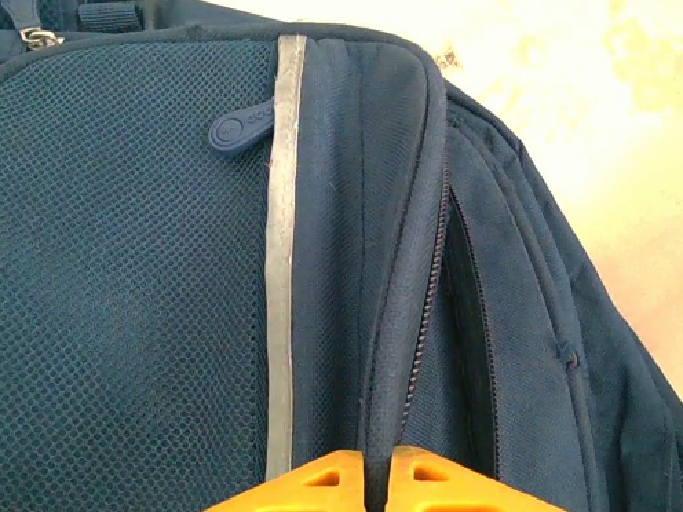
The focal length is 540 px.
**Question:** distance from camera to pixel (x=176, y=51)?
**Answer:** It's about 20.0 centimeters away.

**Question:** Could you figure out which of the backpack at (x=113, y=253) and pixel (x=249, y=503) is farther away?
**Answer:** The backpack at (x=113, y=253) is the farther one.

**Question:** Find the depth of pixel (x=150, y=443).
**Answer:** Approximately 15.1 centimeters.

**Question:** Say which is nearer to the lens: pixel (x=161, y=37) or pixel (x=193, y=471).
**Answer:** That would be pixel (x=193, y=471).

